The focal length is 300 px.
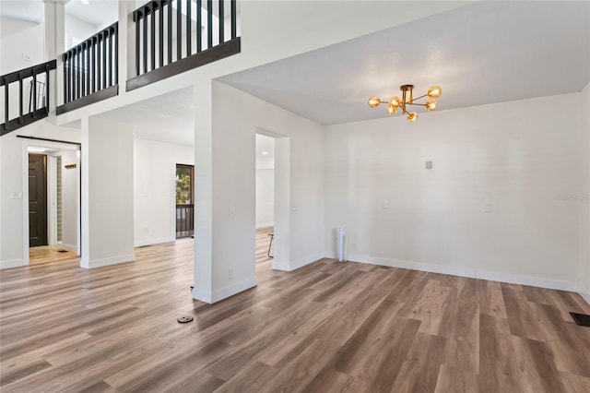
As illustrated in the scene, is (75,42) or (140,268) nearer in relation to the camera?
(140,268)

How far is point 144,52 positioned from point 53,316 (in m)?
3.56

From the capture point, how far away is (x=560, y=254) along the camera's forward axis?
387 cm

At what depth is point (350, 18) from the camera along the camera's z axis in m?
2.46

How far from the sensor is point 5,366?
2.14 m

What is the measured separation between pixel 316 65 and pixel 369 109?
74.2 inches

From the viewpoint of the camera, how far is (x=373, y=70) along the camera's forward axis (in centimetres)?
311

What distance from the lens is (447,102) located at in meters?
4.21

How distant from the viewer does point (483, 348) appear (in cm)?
241

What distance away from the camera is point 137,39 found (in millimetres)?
4465

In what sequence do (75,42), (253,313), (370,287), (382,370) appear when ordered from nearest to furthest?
(382,370)
(253,313)
(370,287)
(75,42)

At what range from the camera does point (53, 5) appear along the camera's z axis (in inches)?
224

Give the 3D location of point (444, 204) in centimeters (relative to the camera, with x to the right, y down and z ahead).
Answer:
(235, 12, 463)

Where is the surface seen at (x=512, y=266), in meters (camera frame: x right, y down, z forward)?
(3.05, 0.98, 4.15)

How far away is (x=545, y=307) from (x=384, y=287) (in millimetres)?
1709

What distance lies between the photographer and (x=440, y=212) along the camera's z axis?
4668 millimetres

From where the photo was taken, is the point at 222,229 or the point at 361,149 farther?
the point at 361,149

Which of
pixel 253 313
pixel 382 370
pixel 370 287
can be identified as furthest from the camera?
pixel 370 287

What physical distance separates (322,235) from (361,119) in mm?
2287

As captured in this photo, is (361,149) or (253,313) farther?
(361,149)

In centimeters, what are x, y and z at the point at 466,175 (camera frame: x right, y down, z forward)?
(259, -31, 445)

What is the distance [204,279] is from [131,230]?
290 cm

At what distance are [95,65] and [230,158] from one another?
11.6 ft
